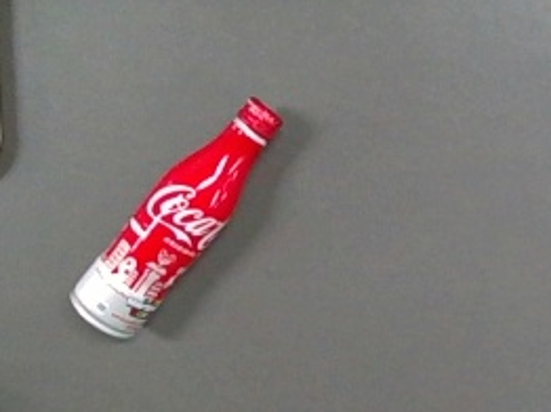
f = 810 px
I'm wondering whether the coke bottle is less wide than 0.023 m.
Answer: Nope.
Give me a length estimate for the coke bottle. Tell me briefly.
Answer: Maybe 0.187 m.
